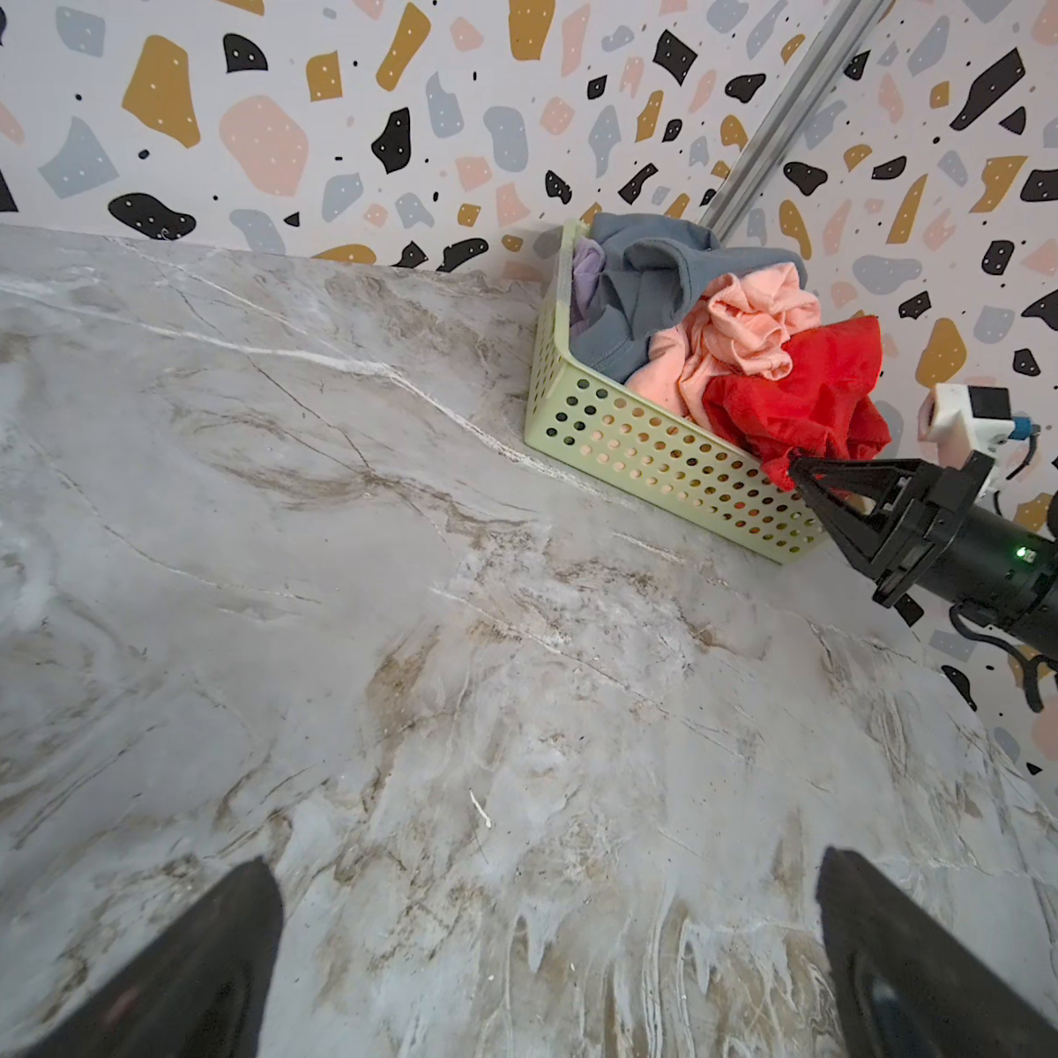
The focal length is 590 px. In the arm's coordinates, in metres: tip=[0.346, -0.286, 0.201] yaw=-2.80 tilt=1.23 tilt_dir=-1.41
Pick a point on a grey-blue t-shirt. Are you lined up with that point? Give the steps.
Grey-blue t-shirt: pixel (639, 285)
Going straight down, the gripper lands at: (320, 1021)
Error right in the picture ≈ 0.100 m
Error up in the picture ≈ 0.383 m
Picture right, in the arm's axes = (cos(yaw), sin(yaw)) = (cos(-2.80), sin(-2.80)) = (-0.942, -0.335)
Picture up, in the arm's axes = (-sin(yaw), cos(yaw)) = (0.335, -0.942)
Move = error right · picture right + error up · picture up = 0.100 · (-0.942, -0.335) + 0.383 · (0.335, -0.942) = (0.034, -0.394) m
New position = tip + move = (0.346, -0.286) + (0.034, -0.394) = (0.380, -0.680) m
Length of the move = √(0.034² + (-0.394)²) = 0.395 m
Lined up (within 0.02 m)? 0.395 ≥ 0.02, so no
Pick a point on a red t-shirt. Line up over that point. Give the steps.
Red t-shirt: pixel (805, 393)
Going straight down, the gripper lands at: (320, 1021)
Error right in the picture ≈ 0.247 m
Error up in the picture ≈ 0.357 m
Picture right, in the arm's axes = (cos(yaw), sin(yaw)) = (cos(-2.80), sin(-2.80)) = (-0.942, -0.335)
Picture up, in the arm's axes = (-sin(yaw), cos(yaw)) = (0.335, -0.942)
Move = error right · picture right + error up · picture up = 0.247 · (-0.942, -0.335) + 0.357 · (0.335, -0.942) = (-0.113, -0.419) m
New position = tip + move = (0.346, -0.286) + (-0.113, -0.419) = (0.233, -0.705) m
Length of the move = √((-0.113)² + (-0.419)²) = 0.434 m
Already lined up (within 0.02 m)? 0.434 ≥ 0.02, so no
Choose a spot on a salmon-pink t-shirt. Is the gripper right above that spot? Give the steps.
Salmon-pink t-shirt: pixel (741, 329)
Going straight down, the gripper lands at: (320, 1021)
Error right in the picture ≈ 0.166 m
Error up in the picture ≈ 0.352 m
Picture right, in the arm's axes = (cos(yaw), sin(yaw)) = (cos(-2.80), sin(-2.80)) = (-0.942, -0.335)
Picture up, in the arm's axes = (-sin(yaw), cos(yaw)) = (0.335, -0.942)
Move = error right · picture right + error up · picture up = 0.166 · (-0.942, -0.335) + 0.352 · (0.335, -0.942) = (-0.038, -0.387) m
New position = tip + move = (0.346, -0.286) + (-0.038, -0.387) = (0.308, -0.673) m
Length of the move = √((-0.038)² + (-0.387)²) = 0.389 m
Lined up (within 0.02 m)? 0.389 ≥ 0.02, so no
